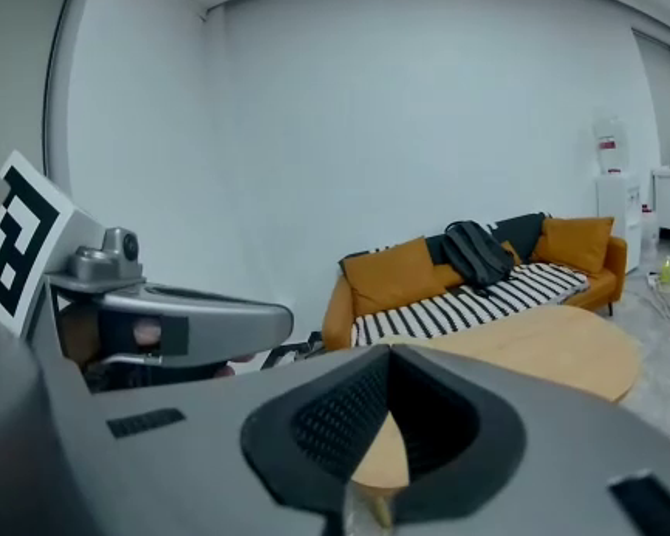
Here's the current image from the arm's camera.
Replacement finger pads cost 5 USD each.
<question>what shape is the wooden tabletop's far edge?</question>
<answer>It's rounded.</answer>
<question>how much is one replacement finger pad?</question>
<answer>5 USD</answer>
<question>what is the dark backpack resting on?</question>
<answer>The backpack is on the sofa.</answer>
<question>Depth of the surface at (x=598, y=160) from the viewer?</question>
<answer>96.3 centimetres</answer>
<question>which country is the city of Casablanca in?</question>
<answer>Casablanca is in Morocco.</answer>
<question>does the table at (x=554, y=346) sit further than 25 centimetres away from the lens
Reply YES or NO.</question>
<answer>YES</answer>
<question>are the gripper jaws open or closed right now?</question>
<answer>The jaws look closed, with their tips meeting or nearly meeting.</answer>
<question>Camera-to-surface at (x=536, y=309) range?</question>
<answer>70.3 centimetres</answer>
